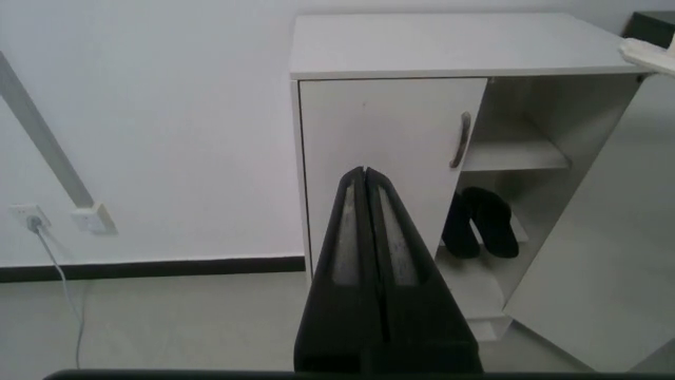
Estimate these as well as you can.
Q: What's the depth of the spot at pixel (x=620, y=223) in this frame?
A: 56.7 cm
Q: Which lies at the greater depth: the spot at pixel (x=373, y=133) or the spot at pixel (x=69, y=68)?
A: the spot at pixel (x=69, y=68)
Q: Please report the distance between the lens and the spot at pixel (x=372, y=61).
A: 42.2 cm
